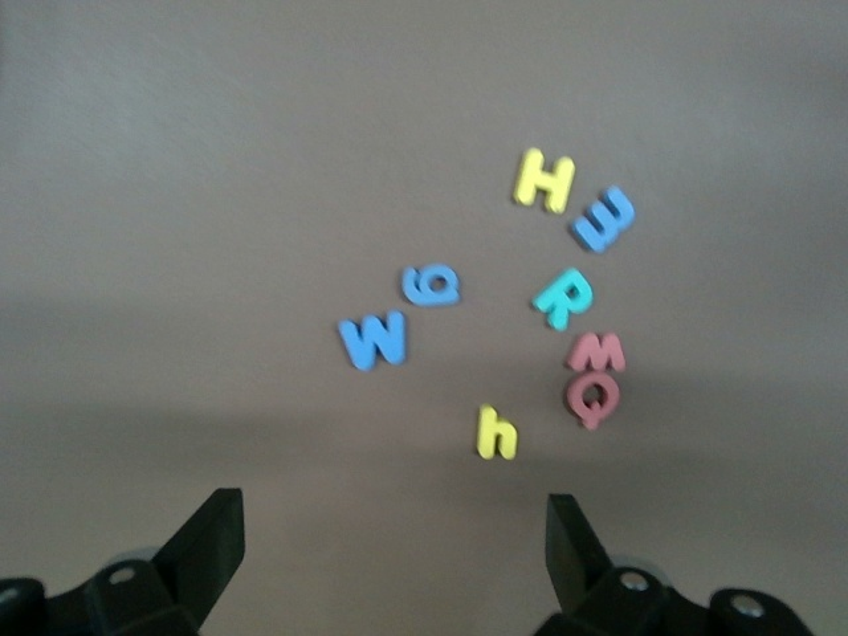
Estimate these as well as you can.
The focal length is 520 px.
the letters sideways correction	5.5 cm right.
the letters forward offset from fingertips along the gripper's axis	16.6 cm.
